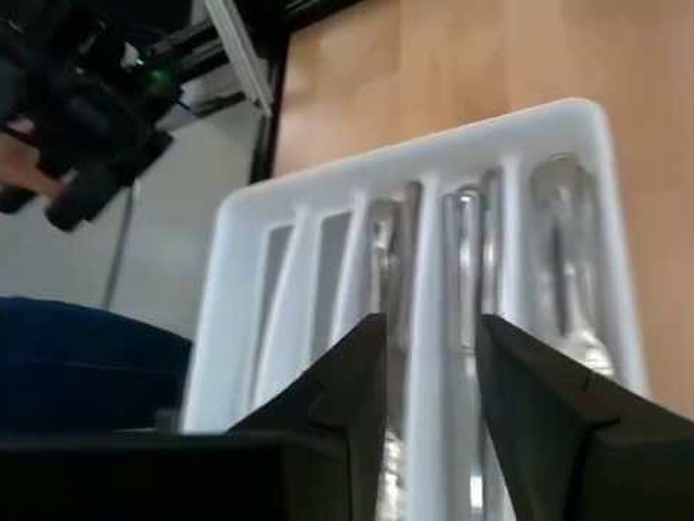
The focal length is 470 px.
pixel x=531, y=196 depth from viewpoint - 30cm.
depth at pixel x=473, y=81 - 37cm.
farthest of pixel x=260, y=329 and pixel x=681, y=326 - Pixel x=260, y=329.
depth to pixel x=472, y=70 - 38cm.
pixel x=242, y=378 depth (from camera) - 39cm.
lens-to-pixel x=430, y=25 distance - 42cm.
